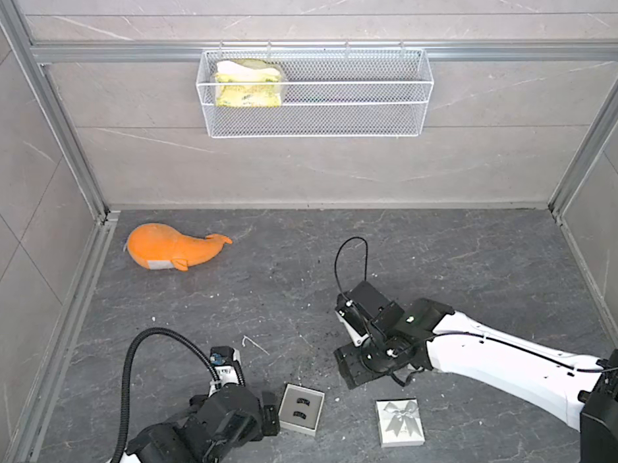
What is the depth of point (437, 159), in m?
1.147
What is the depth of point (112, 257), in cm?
113.2
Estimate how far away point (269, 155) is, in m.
1.147
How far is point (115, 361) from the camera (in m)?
0.962
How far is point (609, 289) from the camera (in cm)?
110.8
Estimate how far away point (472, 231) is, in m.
1.177
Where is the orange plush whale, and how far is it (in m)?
(159, 247), 1.056 m
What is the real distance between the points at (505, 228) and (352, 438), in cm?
65.5
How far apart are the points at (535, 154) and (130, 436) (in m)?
1.073
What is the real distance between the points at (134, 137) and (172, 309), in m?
0.402
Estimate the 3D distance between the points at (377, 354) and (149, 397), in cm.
47.5
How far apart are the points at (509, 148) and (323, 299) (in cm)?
56.9
